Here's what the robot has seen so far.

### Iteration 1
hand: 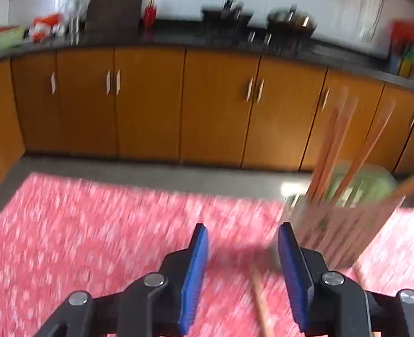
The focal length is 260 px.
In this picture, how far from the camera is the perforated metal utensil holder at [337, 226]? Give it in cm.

The perforated metal utensil holder at [337, 226] sits about 25.3 cm away.

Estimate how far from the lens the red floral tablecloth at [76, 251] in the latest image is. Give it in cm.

About 31.5 cm.

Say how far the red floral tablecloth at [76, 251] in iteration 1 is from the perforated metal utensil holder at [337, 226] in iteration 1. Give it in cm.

About 33.6 cm apart.


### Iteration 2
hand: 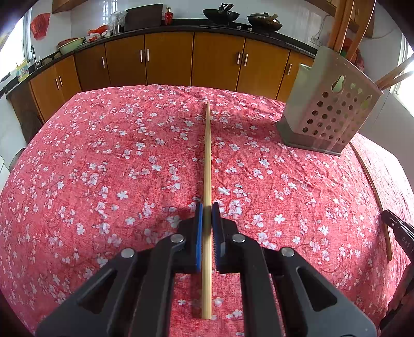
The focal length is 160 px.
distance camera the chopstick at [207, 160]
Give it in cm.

Looks like 15.7 cm.

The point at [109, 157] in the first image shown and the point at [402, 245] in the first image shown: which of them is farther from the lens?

The point at [109, 157] in the first image shown, by depth.

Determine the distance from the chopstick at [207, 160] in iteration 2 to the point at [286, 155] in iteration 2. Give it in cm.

Just about 10.3 cm.

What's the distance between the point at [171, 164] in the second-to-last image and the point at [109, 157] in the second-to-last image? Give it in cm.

Looks like 41.2 cm.

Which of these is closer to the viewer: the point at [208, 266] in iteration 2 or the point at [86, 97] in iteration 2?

The point at [208, 266] in iteration 2 is nearer.

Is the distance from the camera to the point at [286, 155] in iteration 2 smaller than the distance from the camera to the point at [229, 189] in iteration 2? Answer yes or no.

no

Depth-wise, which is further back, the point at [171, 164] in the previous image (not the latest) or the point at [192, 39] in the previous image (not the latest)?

The point at [171, 164] in the previous image (not the latest) is further.

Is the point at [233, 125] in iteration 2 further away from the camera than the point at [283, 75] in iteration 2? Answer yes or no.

no

